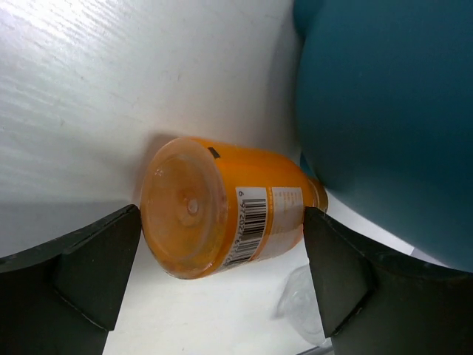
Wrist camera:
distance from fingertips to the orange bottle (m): 0.039
